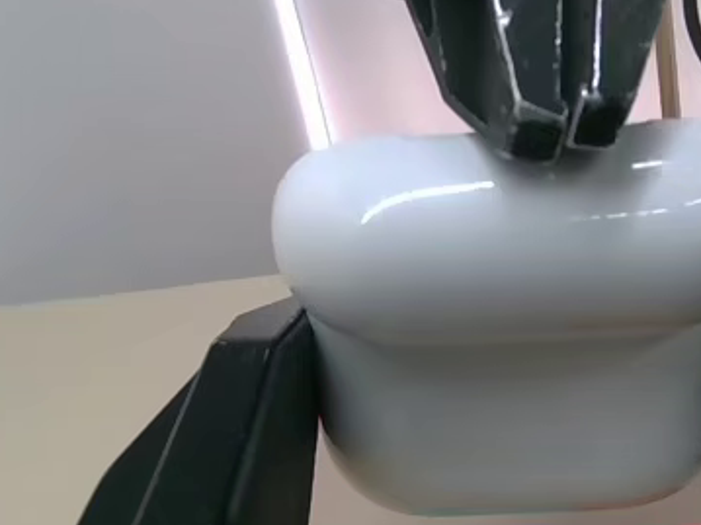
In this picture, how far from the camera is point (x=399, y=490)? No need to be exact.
Roughly 4 inches.

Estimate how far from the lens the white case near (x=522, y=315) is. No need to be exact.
Roughly 3 inches.

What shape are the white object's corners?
smoothly rounded

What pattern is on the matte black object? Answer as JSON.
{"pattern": null, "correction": "The black gripper fingers are not patterned; they are plain."}

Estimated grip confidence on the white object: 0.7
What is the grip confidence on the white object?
The estimated grip confidence on the white object is 0.7.

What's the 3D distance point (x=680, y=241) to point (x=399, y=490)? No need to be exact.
Roughly 2 inches.

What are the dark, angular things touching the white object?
They look like the fingers of the gripper.

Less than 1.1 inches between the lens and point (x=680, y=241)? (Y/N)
N.

